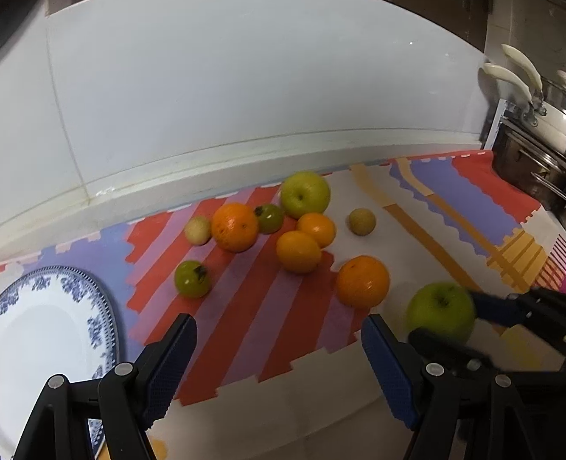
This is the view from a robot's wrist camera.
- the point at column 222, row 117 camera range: 238 mm
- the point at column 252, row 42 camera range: 198 mm
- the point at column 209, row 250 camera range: 227 mm
